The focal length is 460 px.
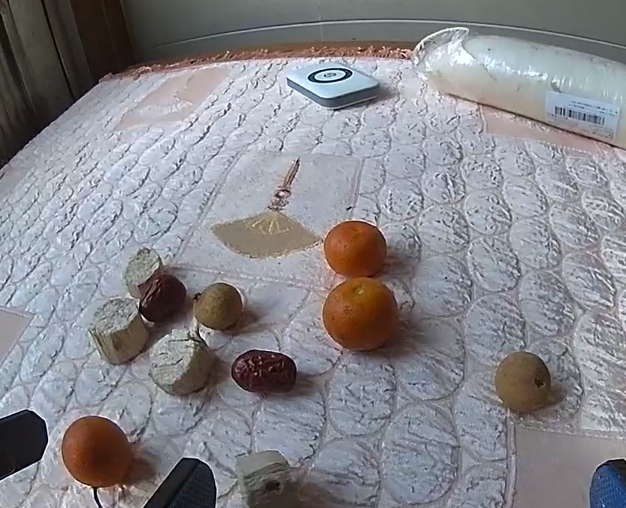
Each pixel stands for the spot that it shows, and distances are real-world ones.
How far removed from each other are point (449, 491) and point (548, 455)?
4.5cm

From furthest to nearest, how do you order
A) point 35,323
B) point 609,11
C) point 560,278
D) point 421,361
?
point 609,11 > point 35,323 > point 560,278 > point 421,361

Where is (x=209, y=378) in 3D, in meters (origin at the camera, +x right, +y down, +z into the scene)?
(-0.052, 0.059, 0.218)

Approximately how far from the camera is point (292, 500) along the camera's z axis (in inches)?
5.93

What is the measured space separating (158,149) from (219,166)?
86mm

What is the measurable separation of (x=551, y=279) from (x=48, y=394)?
11.38 inches

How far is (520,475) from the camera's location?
0.155m

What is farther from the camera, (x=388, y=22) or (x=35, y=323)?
(x=388, y=22)

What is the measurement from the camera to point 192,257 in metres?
0.287

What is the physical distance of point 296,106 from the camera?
1.400ft

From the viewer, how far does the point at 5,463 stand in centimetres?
11.9

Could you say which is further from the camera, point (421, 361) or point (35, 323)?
point (35, 323)

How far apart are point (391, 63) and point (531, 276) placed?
0.342m

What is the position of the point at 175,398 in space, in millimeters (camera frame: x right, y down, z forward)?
(-69, 67, 211)

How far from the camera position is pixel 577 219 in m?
0.261

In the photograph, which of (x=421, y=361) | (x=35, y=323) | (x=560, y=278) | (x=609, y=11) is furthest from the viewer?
(x=609, y=11)

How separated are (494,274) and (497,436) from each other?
0.316 feet

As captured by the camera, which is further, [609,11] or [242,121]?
[609,11]

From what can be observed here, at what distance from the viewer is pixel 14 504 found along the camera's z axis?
0.177 meters

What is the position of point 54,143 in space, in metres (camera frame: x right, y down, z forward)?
(-0.322, -0.148, 0.501)

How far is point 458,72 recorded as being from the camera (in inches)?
14.40

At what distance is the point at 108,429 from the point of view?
0.582ft

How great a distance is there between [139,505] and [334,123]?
1.060 feet
